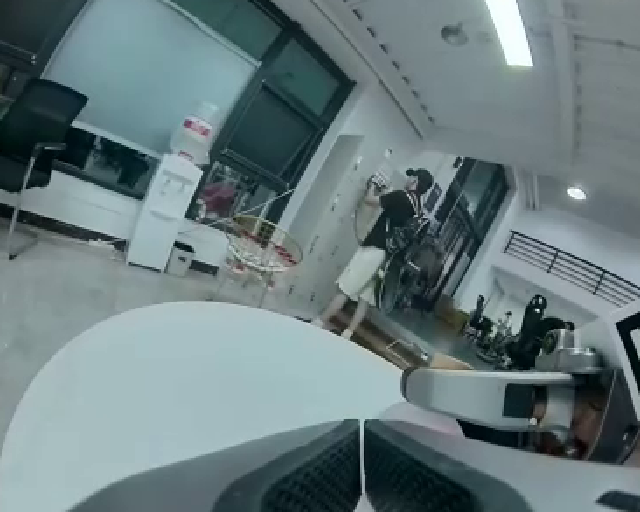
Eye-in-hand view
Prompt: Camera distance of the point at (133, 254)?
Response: 1.80 m

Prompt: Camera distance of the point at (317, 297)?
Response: 2.79 m

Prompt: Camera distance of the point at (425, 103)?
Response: 3.00 m

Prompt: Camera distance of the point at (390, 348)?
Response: 2.42 m

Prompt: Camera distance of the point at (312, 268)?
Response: 2.62 m

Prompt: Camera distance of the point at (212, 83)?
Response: 2.22 m

